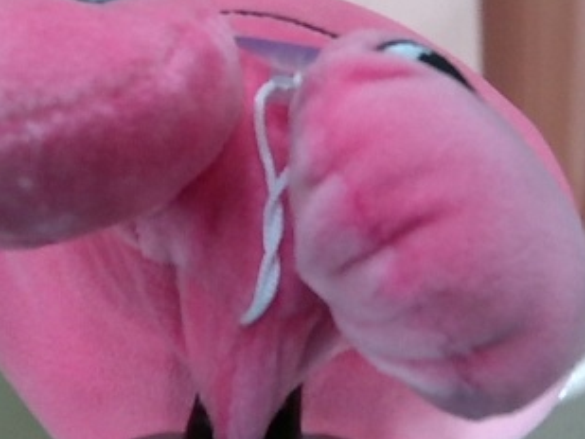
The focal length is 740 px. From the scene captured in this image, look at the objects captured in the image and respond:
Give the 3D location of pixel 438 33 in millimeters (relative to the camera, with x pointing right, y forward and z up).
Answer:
(74, 364, 95)

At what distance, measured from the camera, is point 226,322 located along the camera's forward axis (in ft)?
0.417

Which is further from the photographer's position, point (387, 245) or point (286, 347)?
point (286, 347)

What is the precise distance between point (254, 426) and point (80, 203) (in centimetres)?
5.1

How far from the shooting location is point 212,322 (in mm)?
128

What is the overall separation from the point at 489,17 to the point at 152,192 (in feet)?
0.961

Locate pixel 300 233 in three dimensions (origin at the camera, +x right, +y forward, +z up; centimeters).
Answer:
(0.1, 11.0, -0.2)

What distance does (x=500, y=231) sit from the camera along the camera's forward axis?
100 mm

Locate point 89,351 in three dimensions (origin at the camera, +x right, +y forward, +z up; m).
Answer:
(-0.039, 0.144, -0.025)

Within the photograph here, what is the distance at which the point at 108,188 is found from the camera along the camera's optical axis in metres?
0.101

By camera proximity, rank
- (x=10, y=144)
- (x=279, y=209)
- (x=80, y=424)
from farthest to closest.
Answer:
(x=80, y=424) > (x=279, y=209) > (x=10, y=144)

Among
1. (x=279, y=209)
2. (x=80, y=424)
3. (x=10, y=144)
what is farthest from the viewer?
(x=80, y=424)

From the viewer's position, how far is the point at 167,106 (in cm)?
10.2

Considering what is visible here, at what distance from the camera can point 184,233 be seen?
0.406ft

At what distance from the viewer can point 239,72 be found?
0.114 m

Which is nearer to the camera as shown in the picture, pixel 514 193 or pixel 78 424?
pixel 514 193

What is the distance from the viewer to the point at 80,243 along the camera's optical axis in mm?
135

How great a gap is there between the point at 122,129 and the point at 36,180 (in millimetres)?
13

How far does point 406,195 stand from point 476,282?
15 millimetres

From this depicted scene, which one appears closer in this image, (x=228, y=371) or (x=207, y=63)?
(x=207, y=63)

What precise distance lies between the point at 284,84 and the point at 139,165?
2.9cm

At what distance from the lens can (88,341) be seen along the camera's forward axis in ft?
0.471

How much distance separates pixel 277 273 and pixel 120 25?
0.047 metres
